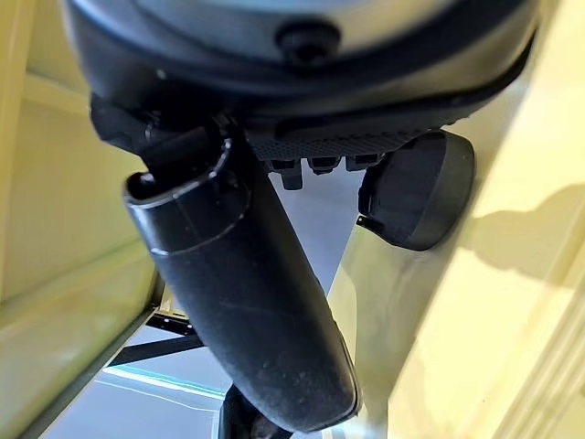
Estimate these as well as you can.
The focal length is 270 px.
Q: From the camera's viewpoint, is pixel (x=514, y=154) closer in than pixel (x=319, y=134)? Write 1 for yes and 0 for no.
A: 0
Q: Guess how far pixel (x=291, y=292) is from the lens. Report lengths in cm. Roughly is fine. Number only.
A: 7
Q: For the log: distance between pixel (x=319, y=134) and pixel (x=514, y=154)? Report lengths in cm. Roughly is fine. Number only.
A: 26
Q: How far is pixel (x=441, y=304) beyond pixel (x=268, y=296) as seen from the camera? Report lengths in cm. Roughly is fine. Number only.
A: 21
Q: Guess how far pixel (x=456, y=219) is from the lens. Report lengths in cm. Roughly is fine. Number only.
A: 28
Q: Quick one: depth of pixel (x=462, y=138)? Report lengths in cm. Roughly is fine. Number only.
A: 29
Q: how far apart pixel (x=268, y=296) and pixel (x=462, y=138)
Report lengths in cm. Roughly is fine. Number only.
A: 31
